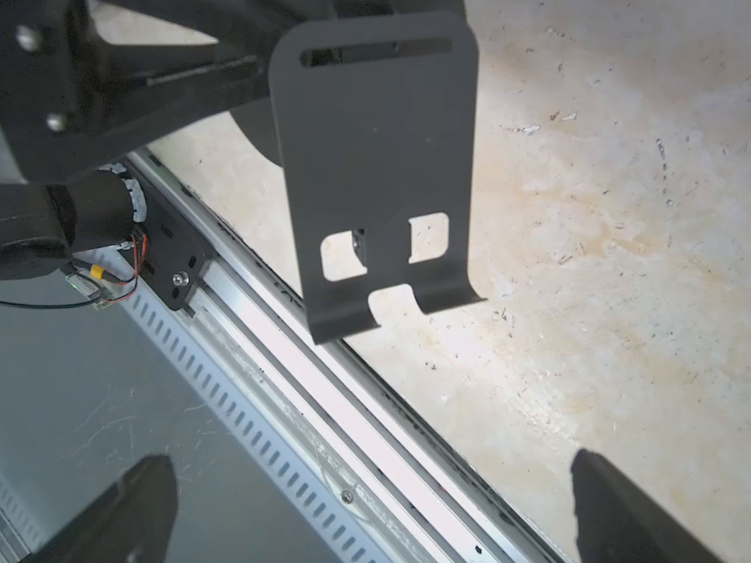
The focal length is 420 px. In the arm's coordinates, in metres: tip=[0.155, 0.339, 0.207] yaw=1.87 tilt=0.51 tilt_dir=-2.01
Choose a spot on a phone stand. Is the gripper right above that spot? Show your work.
Phone stand: pixel (373, 167)
Where the gripper would land: (489, 271)
Offset right in the image ~ -0.011 m
Offset up in the image ~ 0.063 m
Image right, in the arm's axes = (cos(yaw), sin(yaw)) = (cos(1.87), sin(1.87)) = (-0.295, 0.956)
Image up, in the arm's axes = (-sin(yaw), cos(yaw)) = (-0.956, -0.295)
Move = offset right * image right + offset up * image up = -0.011 * (-0.295, 0.956) + 0.063 * (-0.956, -0.295) = (-0.057, -0.029) m
Target = tip + move = (0.155, 0.339) + (-0.057, -0.029) = (0.098, 0.310) m
Distance to move = sqrt((-0.057)**2 + (-0.029)**2) = 0.064 m
Lined up (within 0.02 m)? 0.064 >= 0.02, so no
